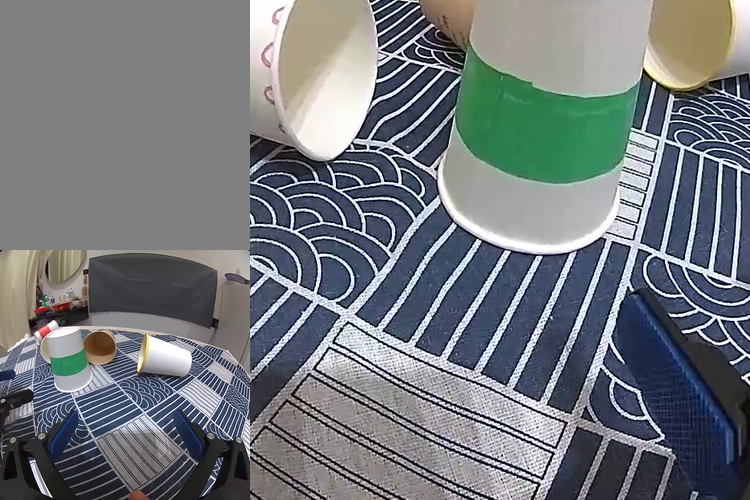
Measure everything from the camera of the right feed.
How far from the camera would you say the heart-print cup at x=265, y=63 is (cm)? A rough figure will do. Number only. 14
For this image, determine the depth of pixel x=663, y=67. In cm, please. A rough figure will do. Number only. 27
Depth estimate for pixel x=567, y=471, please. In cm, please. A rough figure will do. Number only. 13
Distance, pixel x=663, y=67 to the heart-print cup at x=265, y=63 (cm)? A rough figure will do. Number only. 22
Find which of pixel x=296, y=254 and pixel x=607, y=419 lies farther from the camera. pixel x=296, y=254
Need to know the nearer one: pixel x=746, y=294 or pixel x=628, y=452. pixel x=628, y=452
